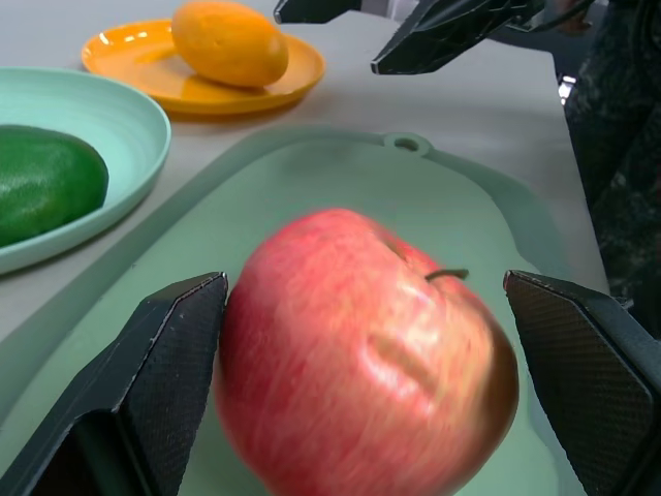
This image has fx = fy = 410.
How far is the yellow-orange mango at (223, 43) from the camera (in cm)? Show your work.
Real size ~ 9.0 cm
Edge pixels: (173, 39), (288, 50)
Size in pixels = sqrt((288 - 173)**2 + (50 - 39)**2) = 116 px
Distance = focal length * real size / size in pixels = 410 * 9.0 / 116 = 31.8 cm
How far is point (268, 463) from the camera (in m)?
0.076
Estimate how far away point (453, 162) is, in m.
0.285
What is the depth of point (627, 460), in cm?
6.0
